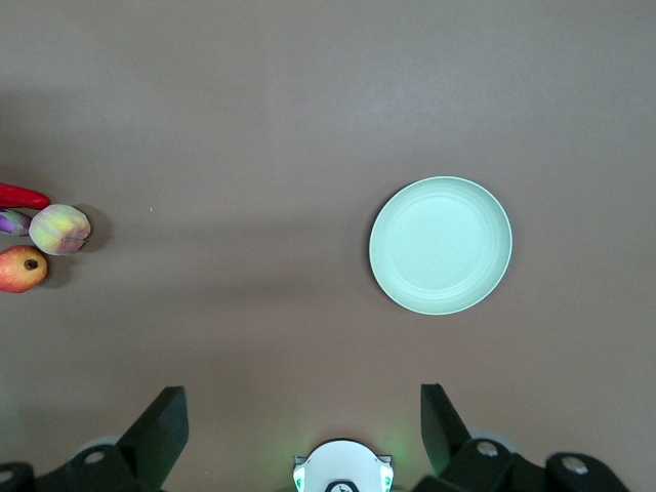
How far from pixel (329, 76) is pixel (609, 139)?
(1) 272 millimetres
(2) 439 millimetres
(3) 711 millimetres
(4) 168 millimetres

2

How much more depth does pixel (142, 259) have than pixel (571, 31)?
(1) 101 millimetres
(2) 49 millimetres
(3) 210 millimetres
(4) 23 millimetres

1

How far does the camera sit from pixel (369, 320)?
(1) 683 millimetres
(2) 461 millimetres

1

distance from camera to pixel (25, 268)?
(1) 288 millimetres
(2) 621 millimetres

2

